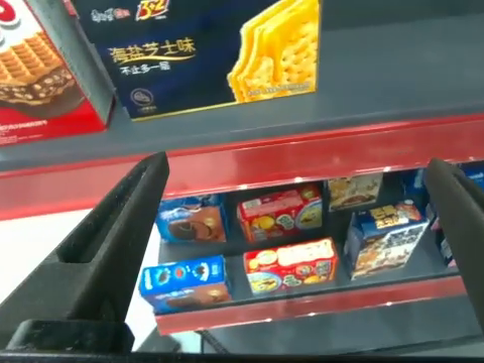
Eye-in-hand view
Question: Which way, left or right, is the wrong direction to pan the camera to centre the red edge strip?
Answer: left

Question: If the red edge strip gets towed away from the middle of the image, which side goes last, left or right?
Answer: left

